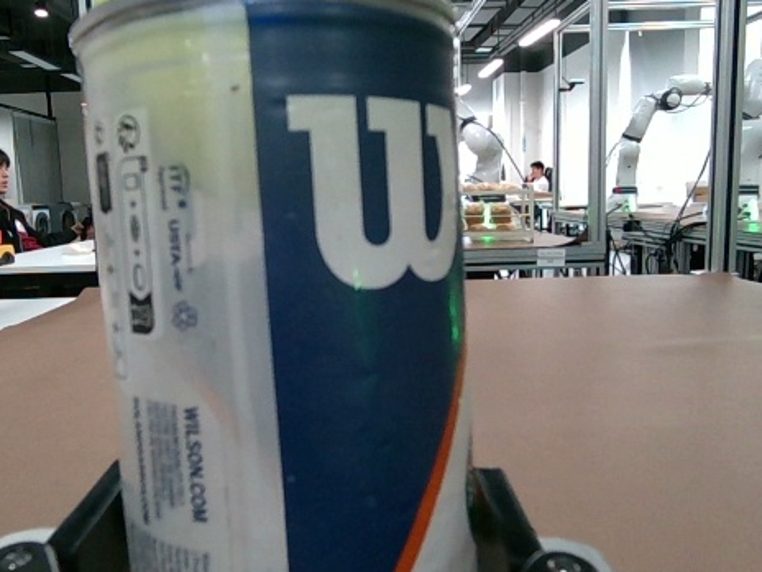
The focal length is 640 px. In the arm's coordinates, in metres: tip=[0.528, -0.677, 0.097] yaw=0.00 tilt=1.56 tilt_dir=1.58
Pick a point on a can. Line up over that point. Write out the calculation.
Can: at (271, 114)
Going straight down, the gripper lands: below the picture
Error right in the picture ≈ 0.004 m
Error up in the picture ≈ -0.063 m (as if seen from straight overhead; perspective puts the point's pixel above the landing spot)
Picture right, in the arm's axes = (cos(yaw), sin(yaw)) = (cos(0.00), sin(0.00)) = (1.000, 0.000)
Picture up, in the arm's axes = (-sin(yaw), cos(yaw)) = (0.000, 1.000)
Move = error right × picture right + error up × picture up = 0.004 × (1.000, 0.000) + (-0.063) × (0.000, 1.000) = (0.004, -0.063) m
New position = tip + move = (0.528, -0.677) + (0.004, -0.063) = (0.532, -0.740) m
Length of the move = √(0.004² + (-0.063)²) = 0.063 m
Lined up to begin with (within 0.02 m)? 0.063 ≥ 0.02, so no
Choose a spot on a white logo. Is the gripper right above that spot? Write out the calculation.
White logo: at (367, 265)
Going straight down, the gripper lands: below the picture
Error right in the picture ≈ 0.017 m
Error up in the picture ≈ -0.057 m (as if seen from straight overhead; perspective puts the point's pixel above the landing spot)
Picture right, in the arm's axes = (cos(yaw), sin(yaw)) = (cos(0.00), sin(0.00)) = (1.000, 0.000)
Picture up, in the arm's axes = (-sin(yaw), cos(yaw)) = (0.000, 1.000)
Move = error right × picture right + error up × picture up = 0.017 × (1.000, 0.000) + (-0.057) × (0.000, 1.000) = (0.017, -0.057) m
New position = tip + move = (0.528, -0.677) + (0.017, -0.057) = (0.545, -0.734) m
Length of the move = √(0.017² + (-0.057)²) = 0.059 m
Lined up (within 0.02 m)? 0.059 ≥ 0.02, so no
